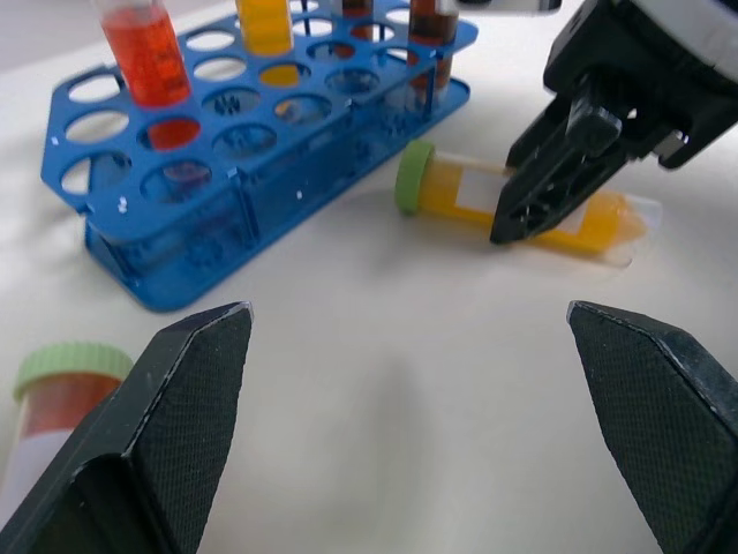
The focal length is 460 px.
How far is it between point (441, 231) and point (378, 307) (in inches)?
2.20

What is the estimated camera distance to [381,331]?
18.9cm

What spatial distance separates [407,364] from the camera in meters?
0.178

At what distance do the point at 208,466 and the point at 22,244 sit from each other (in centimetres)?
21.0

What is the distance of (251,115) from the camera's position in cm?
21.5

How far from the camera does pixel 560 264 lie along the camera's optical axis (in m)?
0.209

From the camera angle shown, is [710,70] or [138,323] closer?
[710,70]

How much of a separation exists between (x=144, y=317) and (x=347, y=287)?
0.088 m

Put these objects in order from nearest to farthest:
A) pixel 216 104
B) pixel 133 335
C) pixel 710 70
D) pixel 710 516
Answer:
pixel 710 516
pixel 710 70
pixel 133 335
pixel 216 104

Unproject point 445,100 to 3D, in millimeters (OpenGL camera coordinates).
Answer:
(52, 117, -302)

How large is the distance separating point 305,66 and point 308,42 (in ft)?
0.085

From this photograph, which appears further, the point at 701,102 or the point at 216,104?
the point at 216,104

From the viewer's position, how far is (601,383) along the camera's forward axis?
9.0 cm

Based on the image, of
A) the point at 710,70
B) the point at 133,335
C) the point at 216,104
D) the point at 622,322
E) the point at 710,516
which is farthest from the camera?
the point at 216,104

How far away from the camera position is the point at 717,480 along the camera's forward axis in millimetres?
60

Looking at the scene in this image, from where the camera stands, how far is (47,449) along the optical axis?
0.126 m

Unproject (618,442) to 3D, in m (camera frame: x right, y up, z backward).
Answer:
(0.046, -0.030, -0.083)

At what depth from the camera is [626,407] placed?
0.263 feet

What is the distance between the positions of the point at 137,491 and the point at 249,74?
23.2cm

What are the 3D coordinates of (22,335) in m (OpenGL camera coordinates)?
(-0.143, -0.024, -0.188)

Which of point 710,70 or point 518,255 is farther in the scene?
point 518,255

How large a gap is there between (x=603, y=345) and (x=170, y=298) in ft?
0.559

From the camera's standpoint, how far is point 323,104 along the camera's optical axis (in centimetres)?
22.5
